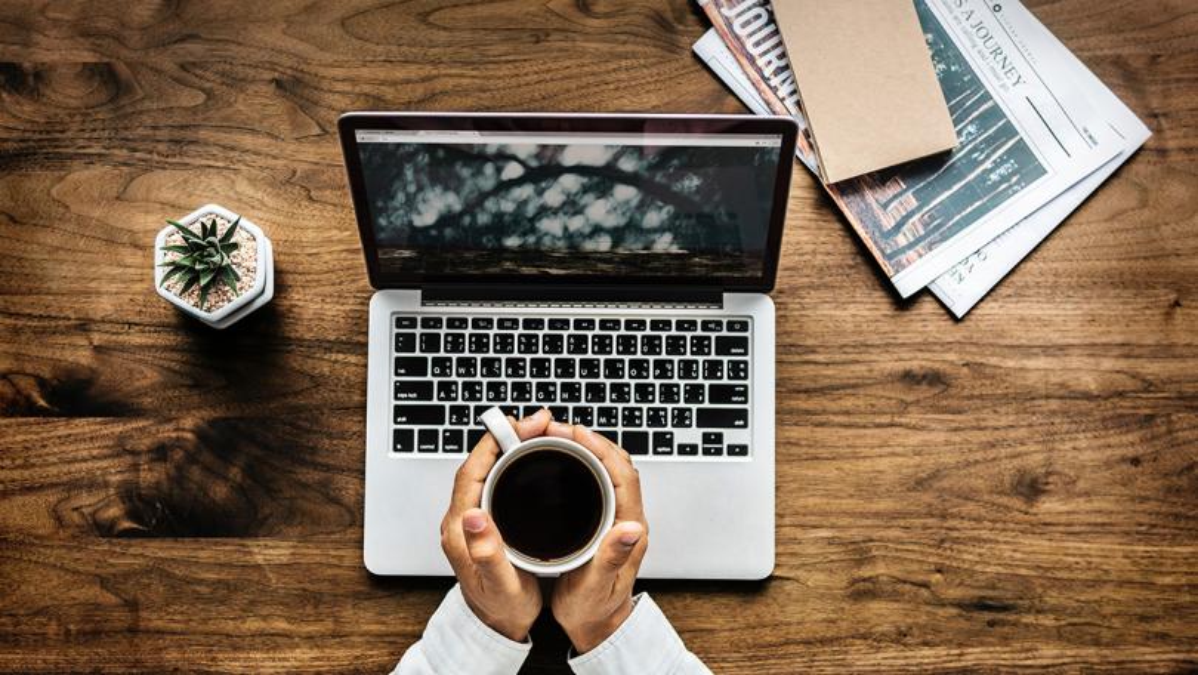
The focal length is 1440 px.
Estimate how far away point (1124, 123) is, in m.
1.13
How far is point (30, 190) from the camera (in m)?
1.12
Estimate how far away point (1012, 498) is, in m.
1.10
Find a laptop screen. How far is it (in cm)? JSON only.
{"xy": [570, 202], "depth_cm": 102.1}
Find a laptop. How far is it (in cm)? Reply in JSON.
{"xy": [573, 313], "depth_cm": 107.1}
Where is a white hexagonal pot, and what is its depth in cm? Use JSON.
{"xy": [240, 301], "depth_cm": 105.7}
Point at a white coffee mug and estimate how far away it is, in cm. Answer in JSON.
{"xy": [546, 444], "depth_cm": 98.1}
